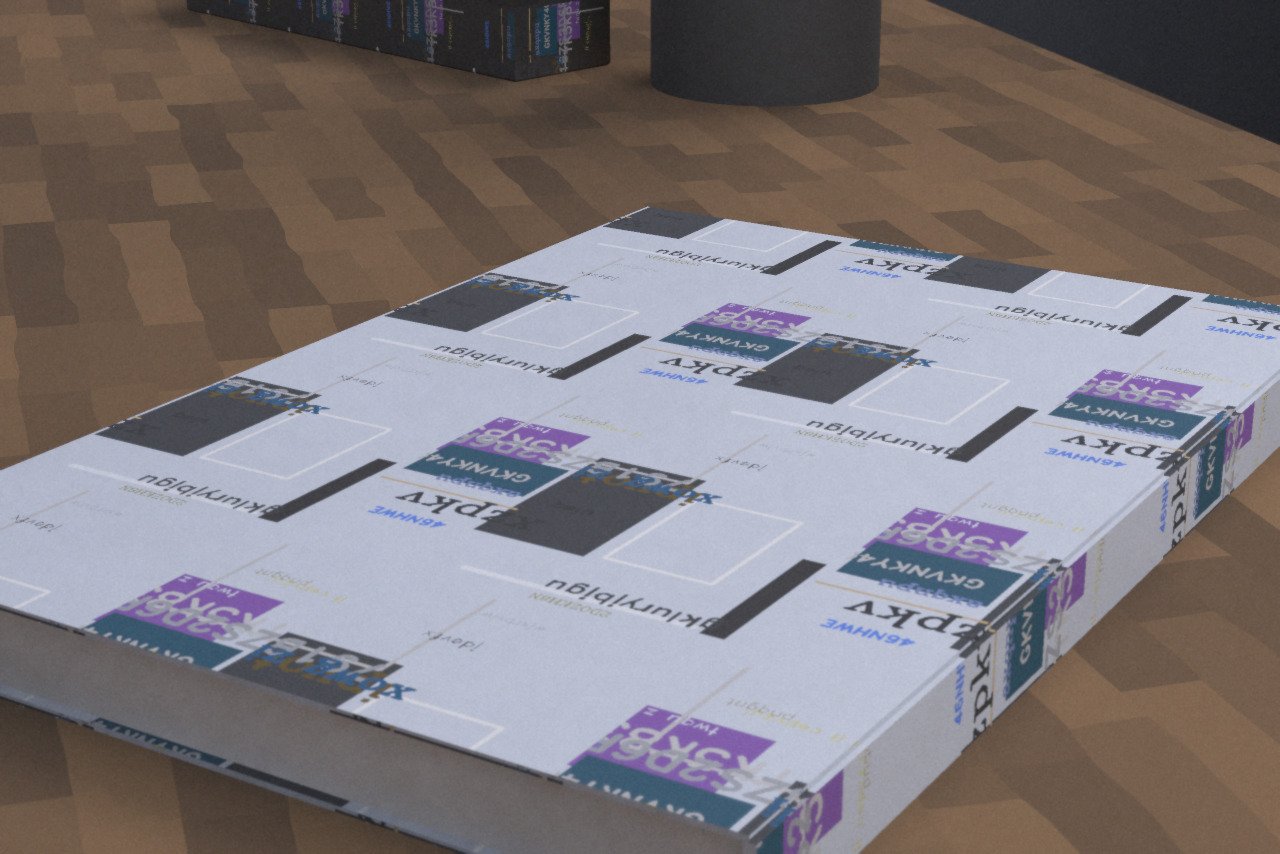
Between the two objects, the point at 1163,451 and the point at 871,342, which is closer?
the point at 1163,451

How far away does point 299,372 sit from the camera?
43.3cm

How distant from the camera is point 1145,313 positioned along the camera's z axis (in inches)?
18.38

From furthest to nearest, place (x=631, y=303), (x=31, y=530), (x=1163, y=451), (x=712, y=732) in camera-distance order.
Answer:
(x=631, y=303)
(x=1163, y=451)
(x=31, y=530)
(x=712, y=732)

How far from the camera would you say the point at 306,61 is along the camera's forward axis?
80.1 cm

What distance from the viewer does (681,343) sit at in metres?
0.45

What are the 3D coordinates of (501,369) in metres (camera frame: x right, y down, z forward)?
(-0.026, -0.011, 0.434)

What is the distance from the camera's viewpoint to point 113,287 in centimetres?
54.2

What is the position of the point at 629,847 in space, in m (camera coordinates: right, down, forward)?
(-0.001, 0.052, 0.285)

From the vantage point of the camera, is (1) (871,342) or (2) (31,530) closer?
(2) (31,530)

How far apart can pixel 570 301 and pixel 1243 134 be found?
0.30m

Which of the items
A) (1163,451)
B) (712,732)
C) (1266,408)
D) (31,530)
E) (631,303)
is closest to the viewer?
(712,732)

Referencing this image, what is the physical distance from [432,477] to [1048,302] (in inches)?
6.09

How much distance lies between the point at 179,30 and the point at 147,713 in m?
0.57

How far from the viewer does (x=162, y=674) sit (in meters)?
0.32

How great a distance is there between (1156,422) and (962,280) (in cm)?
9.2

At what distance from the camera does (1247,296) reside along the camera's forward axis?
533 mm

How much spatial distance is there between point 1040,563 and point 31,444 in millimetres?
202

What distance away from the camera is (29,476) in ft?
1.25

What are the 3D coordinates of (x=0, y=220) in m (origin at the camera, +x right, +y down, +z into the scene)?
(-0.167, -0.054, 0.600)

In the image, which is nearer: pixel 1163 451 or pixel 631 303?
pixel 1163 451

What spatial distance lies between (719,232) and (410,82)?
0.27 meters

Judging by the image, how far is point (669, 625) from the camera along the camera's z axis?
1.072 ft
